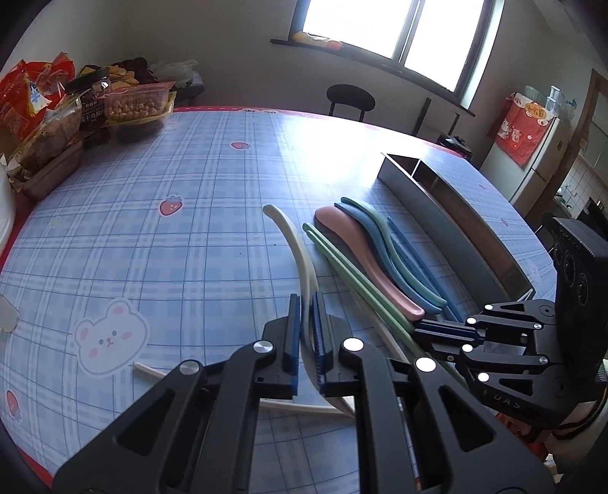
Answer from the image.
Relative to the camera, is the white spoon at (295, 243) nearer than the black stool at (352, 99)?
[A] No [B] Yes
B
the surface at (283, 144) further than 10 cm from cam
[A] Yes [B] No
A
